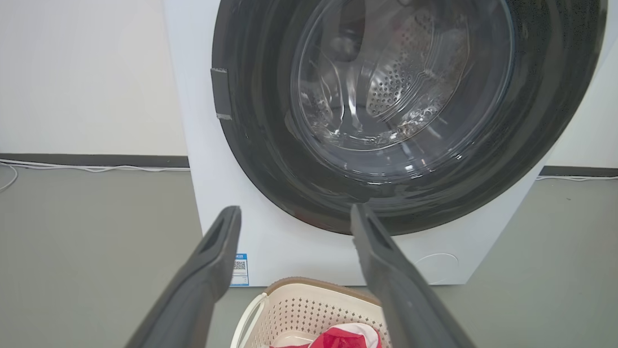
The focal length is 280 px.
Q1. What depth does the camera see the laundry basket at pixel [302, 311] at in centimeters? Format: JSON
A1. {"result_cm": 52.9}

Q2. please estimate depth for the spot at [228, 345]
In centimeters, please. Format: JSON
A2. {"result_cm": 52.3}

Q3. Where along the depth axis is the spot at [89, 144], counting from the camera in centimeters? Format: JSON
A3. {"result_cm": 99.4}

Q4. At what distance from the camera does the spot at [422, 186] appear in centimeters? Format: JSON
A4. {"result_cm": 45.5}

Q5. Give the depth of the spot at [468, 156] relative to the camera. In centimeters, please. Format: JSON
A5. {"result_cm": 43.6}

Q6. What's the distance from my viewpoint to the spot at [83, 214] in centimeters? Format: JSON
A6. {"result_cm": 79.0}

Q7. Next: the spot at [123, 83] or the spot at [271, 8], which is closer to the camera? Format: JSON
A7. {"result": "spot at [271, 8]"}

Q8. What's the distance between the spot at [228, 345] and the laundry basket at pixel [302, 311] in centimeters? Format: JSON
A8. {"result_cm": 15.9}

